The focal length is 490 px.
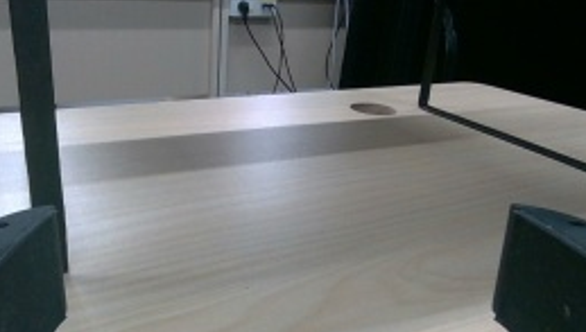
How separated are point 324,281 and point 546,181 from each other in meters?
0.294

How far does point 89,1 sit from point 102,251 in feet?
3.931

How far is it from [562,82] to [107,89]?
1147mm

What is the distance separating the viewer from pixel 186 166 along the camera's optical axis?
43.3 cm

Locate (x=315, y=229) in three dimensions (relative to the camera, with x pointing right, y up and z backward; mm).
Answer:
(15, -45, -346)

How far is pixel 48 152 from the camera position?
0.753 ft

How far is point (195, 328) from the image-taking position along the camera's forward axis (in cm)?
23.0

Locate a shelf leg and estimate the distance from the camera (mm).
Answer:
(35,89), 219 mm

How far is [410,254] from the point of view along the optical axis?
12.89 inches

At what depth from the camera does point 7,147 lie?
16.98 inches

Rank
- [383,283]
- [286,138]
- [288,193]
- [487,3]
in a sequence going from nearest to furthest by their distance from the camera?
[383,283], [288,193], [286,138], [487,3]

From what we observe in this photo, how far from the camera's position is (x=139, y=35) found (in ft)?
4.564

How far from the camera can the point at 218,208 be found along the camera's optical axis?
360mm

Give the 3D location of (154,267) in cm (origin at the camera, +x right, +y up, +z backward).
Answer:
(-8.1, -6.0, -28.1)

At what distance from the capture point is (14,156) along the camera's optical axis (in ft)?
1.363

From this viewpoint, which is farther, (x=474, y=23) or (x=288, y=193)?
(x=474, y=23)

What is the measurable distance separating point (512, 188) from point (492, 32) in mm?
888

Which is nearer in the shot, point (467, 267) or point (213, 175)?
point (467, 267)
